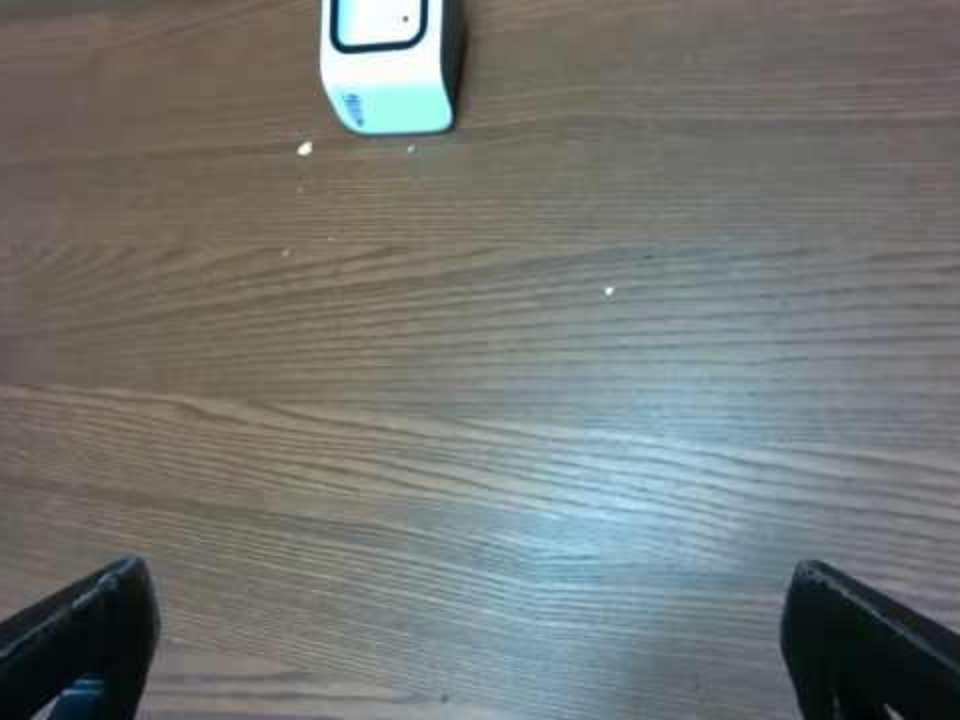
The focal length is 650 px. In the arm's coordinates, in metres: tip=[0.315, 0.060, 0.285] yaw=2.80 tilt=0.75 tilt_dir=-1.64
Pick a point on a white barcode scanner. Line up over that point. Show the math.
White barcode scanner: pixel (395, 41)
Spot straight below the gripper: (593, 563)
Offset right in the picture: about -0.111 m
Offset up in the picture: about 0.333 m
Picture right, in the arm's axes = (cos(yaw), sin(yaw)) = (cos(2.80), sin(2.80)) = (-0.942, 0.335)
Picture up, in the arm's axes = (-sin(yaw), cos(yaw)) = (-0.335, -0.942)
Move = offset right * picture right + offset up * picture up = -0.111 * (-0.942, 0.335) + 0.333 * (-0.335, -0.942) = (-0.007, -0.351) m
Goal = tip + move = (0.315, 0.060) + (-0.007, -0.351) = (0.308, -0.291) m
Distance to move = sqrt((-0.007)^2 + (-0.351)^2) = 0.351 m
Lined up to begin with (within 0.02 m)? 0.351 >= 0.02, so no
